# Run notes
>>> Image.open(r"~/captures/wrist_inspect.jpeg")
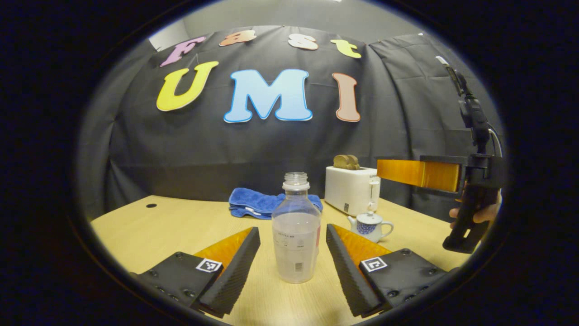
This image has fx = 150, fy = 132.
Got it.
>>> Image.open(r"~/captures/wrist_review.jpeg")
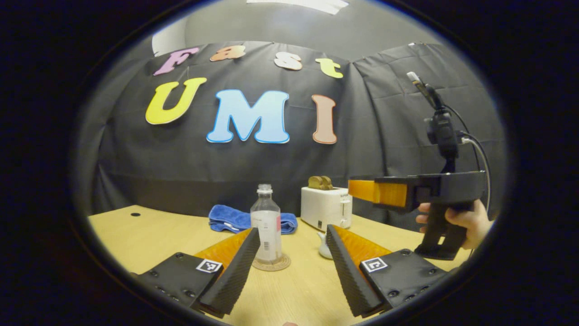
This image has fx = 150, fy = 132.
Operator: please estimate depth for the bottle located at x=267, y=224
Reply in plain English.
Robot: The camera is 28.5cm from the bottle located at x=267, y=224.
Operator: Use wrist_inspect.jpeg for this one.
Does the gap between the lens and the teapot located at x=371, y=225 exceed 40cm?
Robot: No.
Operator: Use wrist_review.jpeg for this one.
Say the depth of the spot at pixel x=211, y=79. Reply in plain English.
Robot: Somewhere near 62.6cm.
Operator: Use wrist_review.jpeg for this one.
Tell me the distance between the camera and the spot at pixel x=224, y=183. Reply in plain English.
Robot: I'd estimate 60.1cm.
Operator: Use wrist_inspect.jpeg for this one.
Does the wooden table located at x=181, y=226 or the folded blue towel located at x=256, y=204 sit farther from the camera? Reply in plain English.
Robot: The folded blue towel, by depth.
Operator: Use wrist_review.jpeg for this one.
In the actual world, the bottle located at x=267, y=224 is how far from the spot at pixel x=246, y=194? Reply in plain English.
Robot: roughly 36.5cm
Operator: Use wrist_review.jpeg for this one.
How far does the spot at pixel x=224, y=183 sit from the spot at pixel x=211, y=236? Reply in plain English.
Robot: It's about 27.3cm.
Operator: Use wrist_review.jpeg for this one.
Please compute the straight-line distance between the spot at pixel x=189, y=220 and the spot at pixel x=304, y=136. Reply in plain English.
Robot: Estimated: 74.3cm.
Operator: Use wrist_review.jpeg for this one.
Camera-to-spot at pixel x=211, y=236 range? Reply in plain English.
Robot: 42.3cm or so.
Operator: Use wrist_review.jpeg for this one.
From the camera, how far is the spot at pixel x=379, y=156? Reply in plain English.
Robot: 77.6cm or so.
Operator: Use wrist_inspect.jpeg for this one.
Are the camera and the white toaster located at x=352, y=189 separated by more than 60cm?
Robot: No.
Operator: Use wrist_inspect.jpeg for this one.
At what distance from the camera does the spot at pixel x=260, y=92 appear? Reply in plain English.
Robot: Around 53.4cm.
